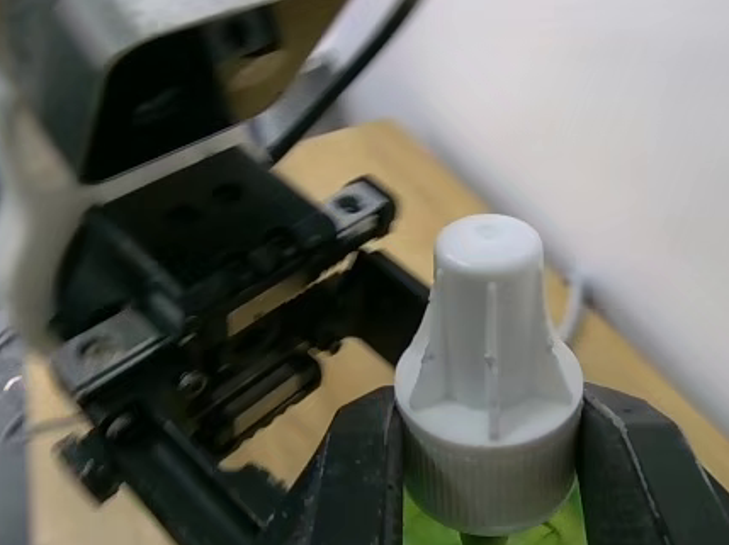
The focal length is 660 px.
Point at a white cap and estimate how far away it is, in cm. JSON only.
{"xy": [488, 379], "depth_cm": 8.3}
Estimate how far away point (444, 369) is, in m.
0.087
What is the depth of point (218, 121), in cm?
11.8
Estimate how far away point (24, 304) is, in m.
0.135
